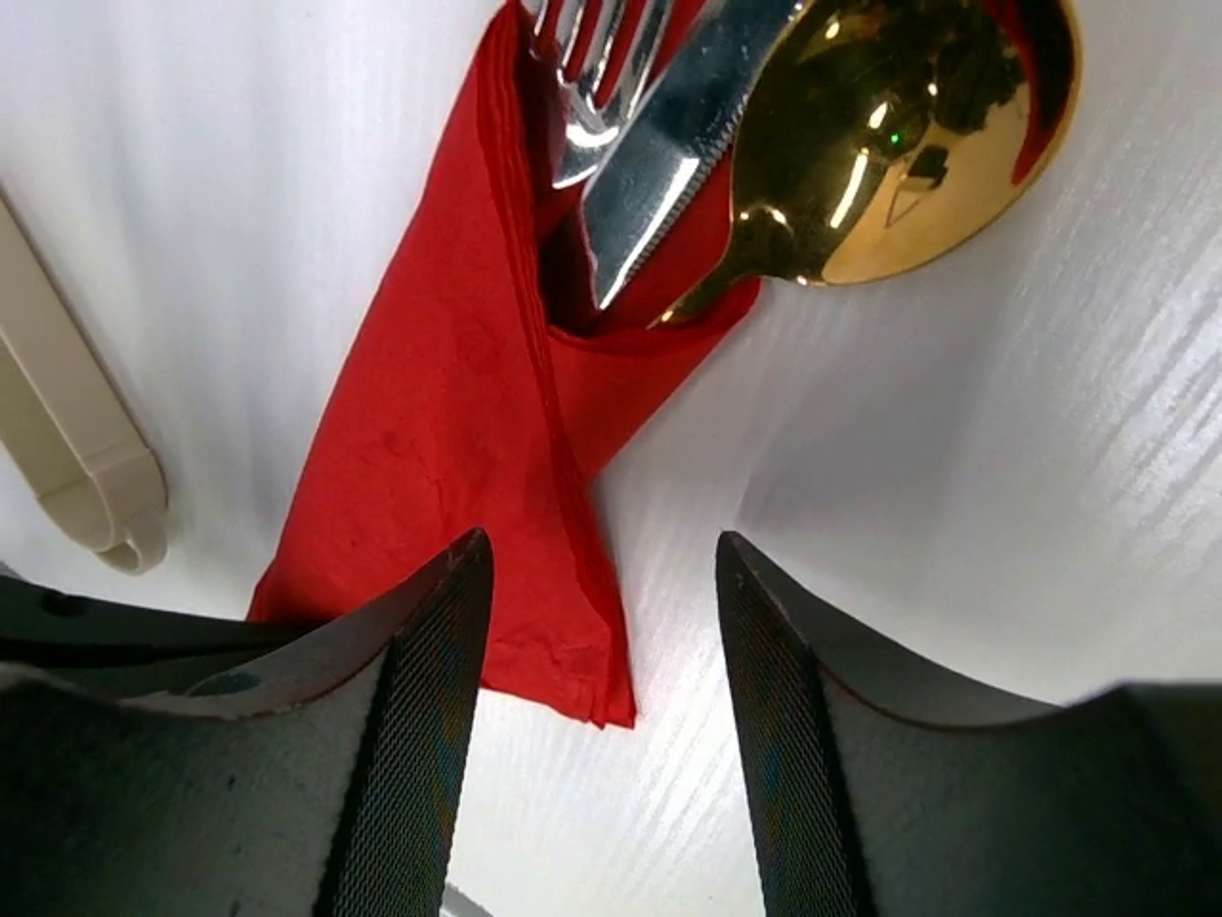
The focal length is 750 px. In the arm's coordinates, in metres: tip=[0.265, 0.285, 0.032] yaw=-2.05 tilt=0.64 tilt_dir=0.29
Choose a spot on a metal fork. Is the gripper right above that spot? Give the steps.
Metal fork: at (583, 128)
Going straight down, the gripper lands at: (637, 511)
Gap right in the picture ≈ -0.008 m
Gap up in the picture ≈ 0.077 m
Picture right, in the arm's axes = (cos(yaw), sin(yaw)) = (cos(-2.05), sin(-2.05)) = (-0.461, -0.887)
Picture up, in the arm's axes = (-sin(yaw), cos(yaw)) = (0.887, -0.461)
Move = gap right × picture right + gap up × picture up = -0.008 × (-0.461, -0.887) + 0.077 × (0.887, -0.461) = (0.072, -0.028) m
Goal = tip + move = (0.265, 0.285) + (0.072, -0.028) = (0.337, 0.257) m
Length of the move = √(0.072² + (-0.028)²) = 0.077 m
Lined up (within 0.02 m)? 0.077 ≥ 0.02, so no
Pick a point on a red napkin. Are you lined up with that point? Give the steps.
Red napkin: at (472, 415)
Going straight down, the gripper lands at: (637, 511)
Gap right in the picture ≈ -0.030 m
Gap up in the picture ≈ 0.023 m
Picture right, in the arm's axes = (cos(yaw), sin(yaw)) = (cos(-2.05), sin(-2.05)) = (-0.461, -0.887)
Picture up, in the arm's axes = (-sin(yaw), cos(yaw)) = (0.887, -0.461)
Move = gap right × picture right + gap up × picture up = -0.030 × (-0.461, -0.887) + 0.023 × (0.887, -0.461) = (0.034, 0.016) m
Goal = tip + move = (0.265, 0.285) + (0.034, 0.016) = (0.299, 0.301) m
Length of the move = √(0.034² + 0.016²) = 0.038 m
Lined up (within 0.02 m)? 0.038 ≥ 0.02, so no
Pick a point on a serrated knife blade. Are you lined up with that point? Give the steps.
Serrated knife blade: at (680, 132)
Going straight down, the gripper lands at: (637, 511)
Gap right in the picture ≈ 0.011 m
Gap up in the picture ≈ 0.077 m
Picture right, in the arm's axes = (cos(yaw), sin(yaw)) = (cos(-2.05), sin(-2.05)) = (-0.461, -0.887)
Picture up, in the arm's axes = (-sin(yaw), cos(yaw)) = (0.887, -0.461)
Move = gap right × picture right + gap up × picture up = 0.011 × (-0.461, -0.887) + 0.077 × (0.887, -0.461) = (0.063, -0.045) m
Goal = tip + move = (0.265, 0.285) + (0.063, -0.045) = (0.328, 0.240) m
Length of the move = √(0.063² + (-0.045)²) = 0.077 m
Lined up (within 0.02 m)? 0.077 ≥ 0.02, so no
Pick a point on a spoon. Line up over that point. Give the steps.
Spoon: at (902, 119)
Going straight down, the gripper lands at: (637, 511)
Gap right in the picture ≈ 0.045 m
Gap up in the picture ≈ 0.079 m
Picture right, in the arm's axes = (cos(yaw), sin(yaw)) = (cos(-2.05), sin(-2.05)) = (-0.461, -0.887)
Picture up, in the arm's axes = (-sin(yaw), cos(yaw)) = (0.887, -0.461)
Move = gap right × picture right + gap up × picture up = 0.045 × (-0.461, -0.887) + 0.079 × (0.887, -0.461) = (0.049, -0.076) m
Goal = tip + move = (0.265, 0.285) + (0.049, -0.076) = (0.314, 0.209) m
Length of the move = √(0.049² + (-0.076)²) = 0.090 m
Lined up to begin with (within 0.02 m)? 0.090 ≥ 0.02, so no
